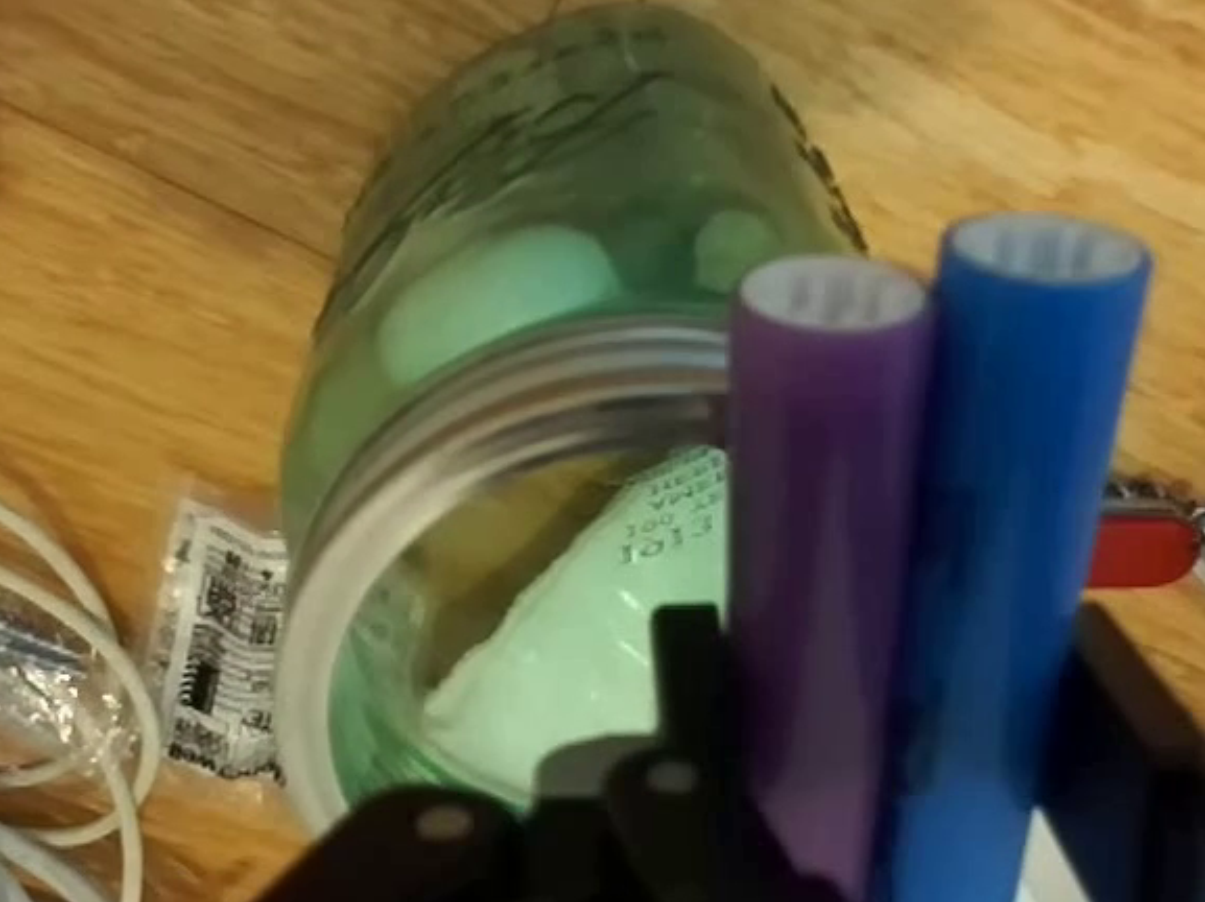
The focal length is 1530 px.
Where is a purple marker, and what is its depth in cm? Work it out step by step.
Location: (828, 312)
Opposite edges: (729, 574), (904, 583)
Apparent span = √((904 − 729)² + (583 − 574)²) = 175 px
Actual span ≈ 1.5 cm
Depth = focal length × actual span / apparent span = 1530 × 1.5 / 175 = 13.1 cm
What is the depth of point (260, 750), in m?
0.37
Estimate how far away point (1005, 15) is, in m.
0.29
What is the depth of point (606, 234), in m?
0.18
